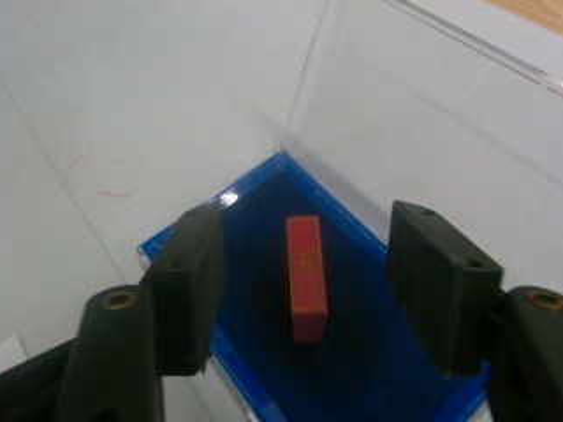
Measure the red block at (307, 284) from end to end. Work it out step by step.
True span ≈ 4.6 cm
Endpoints: (304, 216), (310, 343)
Apparent span = √((310 - 304)² + (343 - 216)²) = 127 px
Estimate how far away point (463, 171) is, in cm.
19.7
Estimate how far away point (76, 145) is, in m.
0.228
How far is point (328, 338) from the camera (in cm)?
14.5
